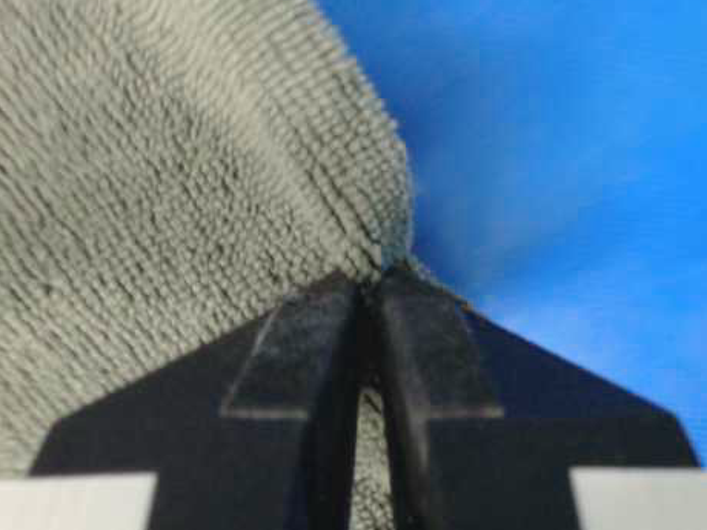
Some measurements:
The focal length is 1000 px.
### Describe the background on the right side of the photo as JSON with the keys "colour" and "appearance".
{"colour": "bright blue", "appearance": "smooth and out of focus"}

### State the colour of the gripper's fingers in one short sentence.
The gripper's fingers are black.

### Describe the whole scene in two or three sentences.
A close-up shows the two dark fingers of a gripper with their tips together at a fold of ribbed, greyish-green towel-like fabric. The fabric fills the left side of the view and also shows between the fingers. A blurry, bright blue area fills the right side.

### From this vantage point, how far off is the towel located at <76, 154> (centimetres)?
16.9 centimetres

